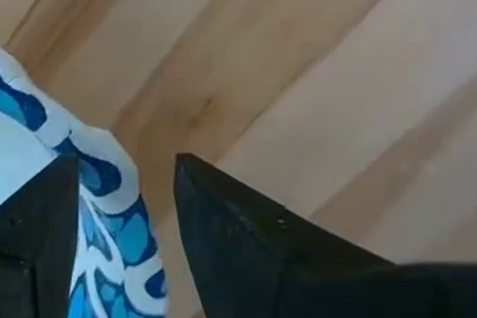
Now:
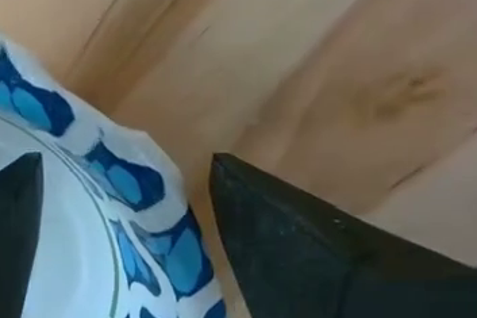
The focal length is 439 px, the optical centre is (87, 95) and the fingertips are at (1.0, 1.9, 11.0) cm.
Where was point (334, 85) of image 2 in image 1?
[164, 102]
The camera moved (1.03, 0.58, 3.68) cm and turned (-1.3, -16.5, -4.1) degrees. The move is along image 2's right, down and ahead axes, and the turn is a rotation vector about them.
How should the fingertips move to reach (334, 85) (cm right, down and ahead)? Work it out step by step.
Same point in image 1: (164, 102)
Lens distortion: small, but there's too little parallax to triangulate reliably
Estimated depth ≈ 10.2 cm
Right of the camera = (x − centre x) × depth ÷ focal length = (334 − 87) × 10.2 ÷ 439 = 5.7 cm
Down from the camera = (y − centre y) × depth ÷ focal length = (85 − 95) × 10.2 ÷ 439 = -0.2 cm
Offset = (right, down, depth) − fingertips = (5.7, -0.2, 10.2) − (1.0, 1.9, 11.0) = (4.7, -2.1, -0.8) cm
Between the fingers? no
